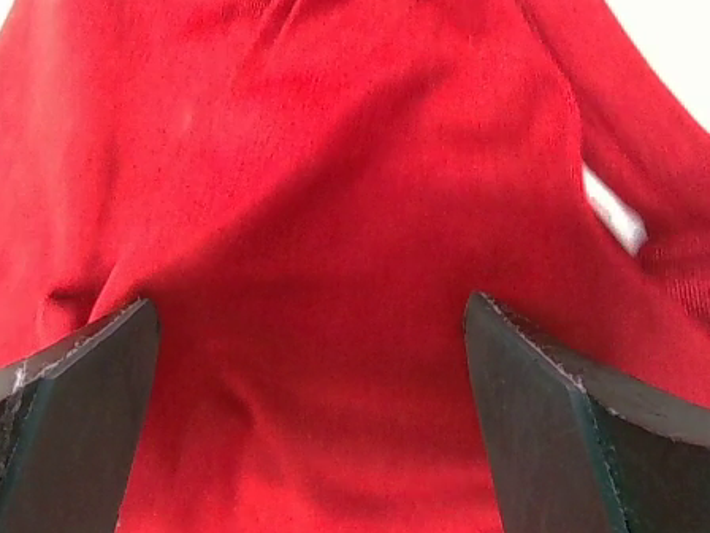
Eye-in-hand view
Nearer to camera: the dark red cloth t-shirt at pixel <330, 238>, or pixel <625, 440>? pixel <625, 440>
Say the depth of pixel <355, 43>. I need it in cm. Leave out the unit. 13.4
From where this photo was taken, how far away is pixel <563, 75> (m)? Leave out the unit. 0.134
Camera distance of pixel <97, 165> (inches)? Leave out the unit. 6.0
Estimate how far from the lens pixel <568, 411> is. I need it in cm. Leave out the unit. 8.7
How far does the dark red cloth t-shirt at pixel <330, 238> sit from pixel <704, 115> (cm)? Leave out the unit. 8.7
